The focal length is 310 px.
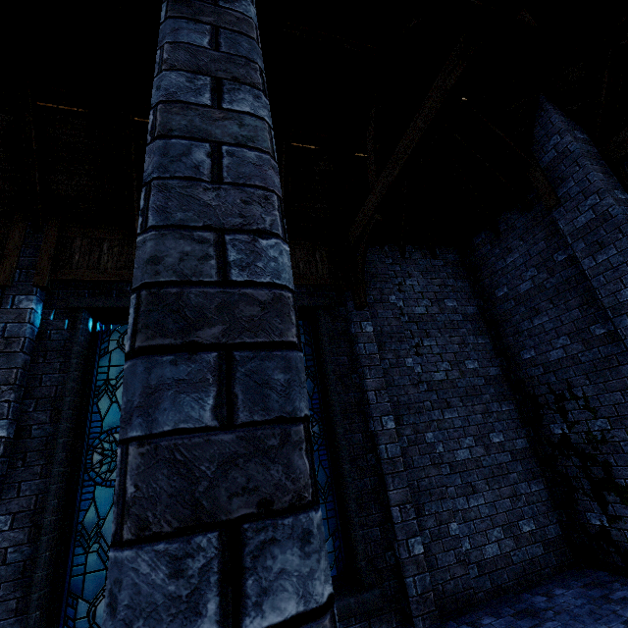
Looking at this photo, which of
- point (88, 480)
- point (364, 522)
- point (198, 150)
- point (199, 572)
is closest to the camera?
point (199, 572)

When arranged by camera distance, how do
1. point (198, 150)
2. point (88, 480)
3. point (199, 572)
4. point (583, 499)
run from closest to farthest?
1. point (199, 572)
2. point (198, 150)
3. point (88, 480)
4. point (583, 499)

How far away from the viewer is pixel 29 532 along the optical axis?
4168 mm

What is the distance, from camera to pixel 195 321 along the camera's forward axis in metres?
0.86

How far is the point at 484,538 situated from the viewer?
558 centimetres

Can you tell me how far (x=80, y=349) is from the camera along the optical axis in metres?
5.18

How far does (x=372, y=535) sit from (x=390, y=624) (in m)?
1.17

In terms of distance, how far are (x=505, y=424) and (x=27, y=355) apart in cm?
889

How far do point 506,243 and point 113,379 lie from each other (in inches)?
340

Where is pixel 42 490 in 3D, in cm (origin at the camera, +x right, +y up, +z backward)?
(-378, -245, -438)

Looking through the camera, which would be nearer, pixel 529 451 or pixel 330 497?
pixel 330 497

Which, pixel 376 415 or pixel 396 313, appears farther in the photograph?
pixel 396 313

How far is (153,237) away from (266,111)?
84 cm

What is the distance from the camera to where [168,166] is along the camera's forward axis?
1.08 m

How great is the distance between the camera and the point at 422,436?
606cm

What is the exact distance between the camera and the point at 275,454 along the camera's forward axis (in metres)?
0.78

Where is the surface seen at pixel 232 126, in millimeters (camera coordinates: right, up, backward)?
(-324, 743, -1241)

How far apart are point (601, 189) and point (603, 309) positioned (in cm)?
205

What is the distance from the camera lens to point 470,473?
19.7 feet

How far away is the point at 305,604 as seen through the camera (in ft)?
2.23

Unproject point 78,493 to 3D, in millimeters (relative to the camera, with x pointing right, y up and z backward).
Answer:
(-3494, -2651, -4648)

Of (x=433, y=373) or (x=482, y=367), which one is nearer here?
(x=433, y=373)

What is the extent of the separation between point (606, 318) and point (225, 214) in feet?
23.0
